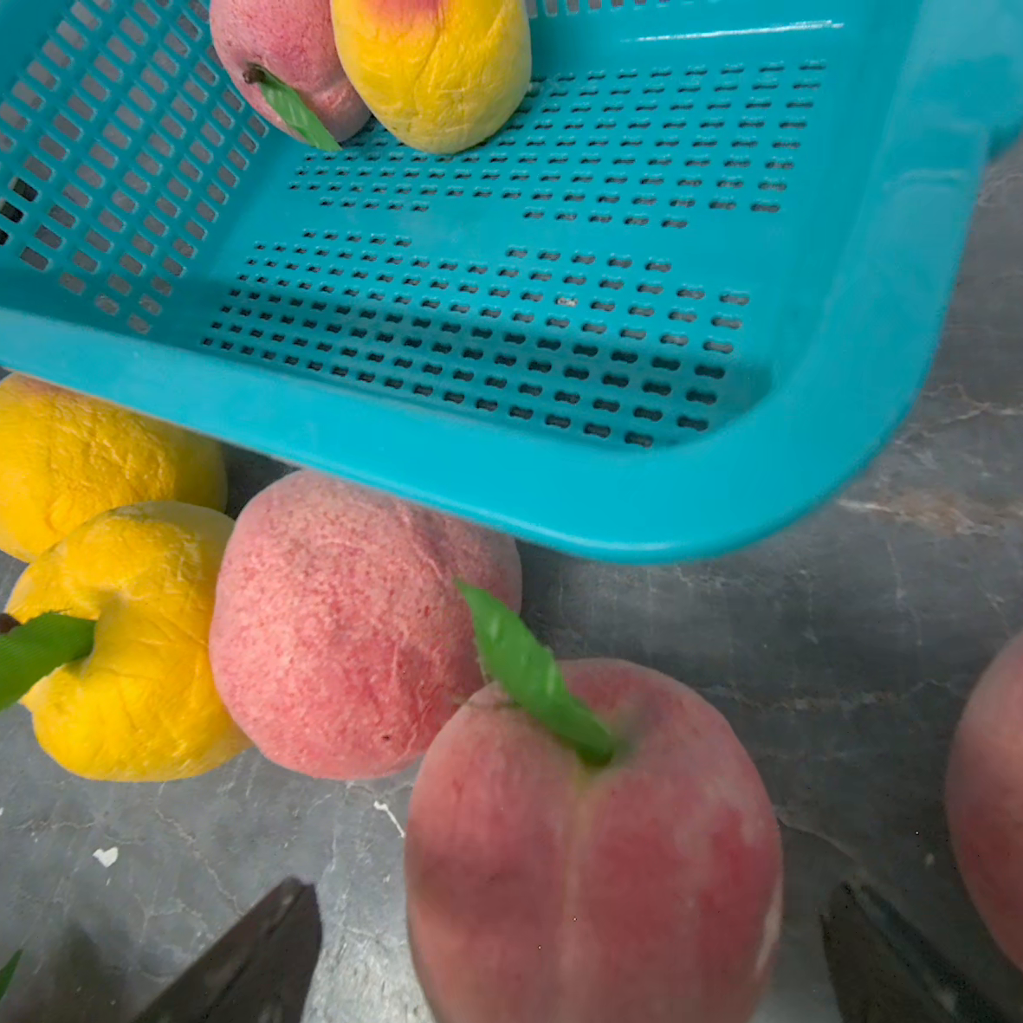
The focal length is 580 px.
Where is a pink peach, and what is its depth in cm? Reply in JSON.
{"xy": [547, 864], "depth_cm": 8.9}
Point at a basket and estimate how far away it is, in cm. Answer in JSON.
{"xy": [598, 330], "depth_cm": 21.1}
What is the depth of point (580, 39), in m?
0.258
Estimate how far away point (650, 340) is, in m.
0.201
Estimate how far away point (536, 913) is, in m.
0.087
